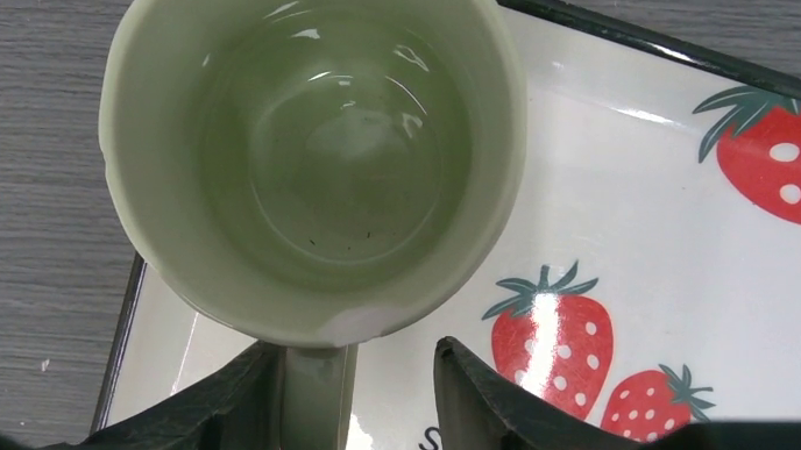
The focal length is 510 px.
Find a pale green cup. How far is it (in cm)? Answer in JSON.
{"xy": [314, 159], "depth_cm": 13.6}
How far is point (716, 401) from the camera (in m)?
0.192
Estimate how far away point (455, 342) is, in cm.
13.4
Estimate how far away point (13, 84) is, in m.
0.191
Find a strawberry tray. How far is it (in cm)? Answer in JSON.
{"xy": [628, 288], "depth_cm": 18.8}
